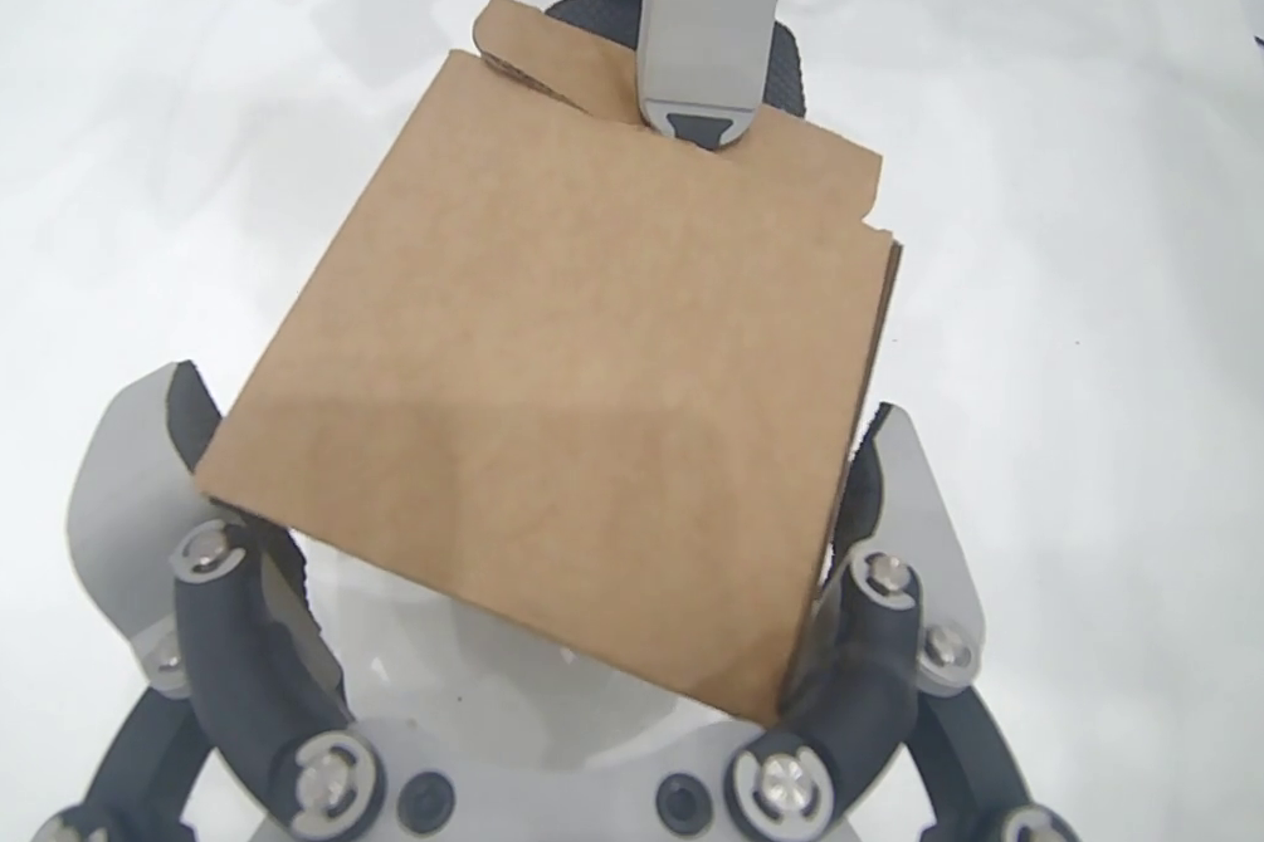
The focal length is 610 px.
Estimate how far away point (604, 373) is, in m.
0.092
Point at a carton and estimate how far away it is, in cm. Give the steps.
Pixel: (564, 381)
Edge pixels: (334, 238), (847, 451)
Size in pixels = sqrt((847 - 334)^2 + (451 - 238)^2) = 555 px
Physical size ≈ 8.7 cm
Distance from the camera = focal length * physical size / size in pixels = 610 * 8.7 / 555 = 9.6 cm
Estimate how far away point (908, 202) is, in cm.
19.7
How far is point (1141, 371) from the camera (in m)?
0.184
